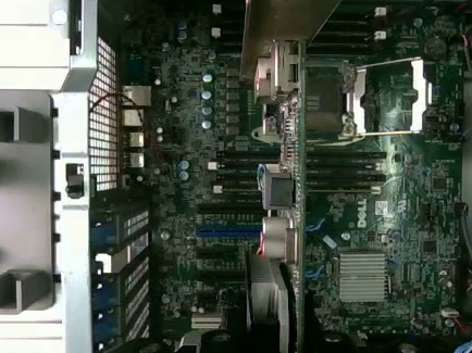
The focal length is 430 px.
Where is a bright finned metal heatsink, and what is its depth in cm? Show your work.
Pixel: (361, 269)
Edge pixels: (363, 252), (363, 301)
Size in pixels = 301 − 252 = 49 px
Real size ≈ 4.5 cm
Distance = focal length × real size / size in pixels = 430 × 4.5 / 49 = 39.5 cm
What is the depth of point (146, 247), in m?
0.37
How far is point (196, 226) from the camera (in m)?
0.39
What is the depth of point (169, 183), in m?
0.39
